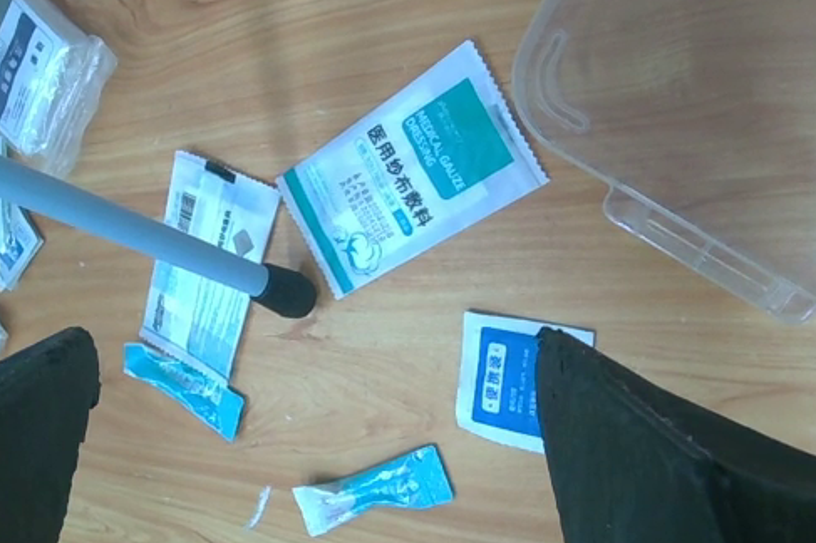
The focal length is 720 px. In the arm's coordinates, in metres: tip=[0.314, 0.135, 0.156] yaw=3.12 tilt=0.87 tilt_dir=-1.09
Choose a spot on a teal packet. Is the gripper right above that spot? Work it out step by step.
Teal packet: pixel (404, 485)
Spot straight below the gripper: (511, 257)
Offset right in the image ≈ -0.042 m
Offset up in the image ≈ -0.100 m
Image right, in the arm's axes = (cos(yaw), sin(yaw)) = (cos(3.12), sin(3.12)) = (-1.000, 0.022)
Image up, in the arm's axes = (-sin(yaw), cos(yaw)) = (-0.022, -1.000)
Move = offset right × image right + offset up × image up = -0.042 × (-1.000, 0.022) + (-0.100) × (-0.022, -1.000) = (0.044, 0.099) m
Goal = tip + move = (0.314, 0.135) + (0.044, 0.099) = (0.358, 0.234) m
Length of the move = √(0.044² + 0.099²) = 0.108 m
Lined up (within 0.02 m)? 0.108 ≥ 0.02, so no
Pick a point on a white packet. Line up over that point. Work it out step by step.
White packet: pixel (429, 163)
Spot straight below the gripper: (511, 257)
Offset right in the image ≈ -0.032 m
Offset up in the image ≈ 0.035 m
Image right, in the arm's axes = (cos(yaw), sin(yaw)) = (cos(3.12), sin(3.12)) = (-1.000, 0.022)
Image up, in the arm's axes = (-sin(yaw), cos(yaw)) = (-0.022, -1.000)
Move = offset right × image right + offset up × image up = -0.032 × (-1.000, 0.022) + 0.035 × (-0.022, -1.000) = (0.031, -0.036) m
Goal = tip + move = (0.314, 0.135) + (0.031, -0.036) = (0.345, 0.099) m
Length of the move = √(0.031² + (-0.036)²) = 0.048 m
Lined up to begin with (within 0.02 m)? 0.048 ≥ 0.02, so no
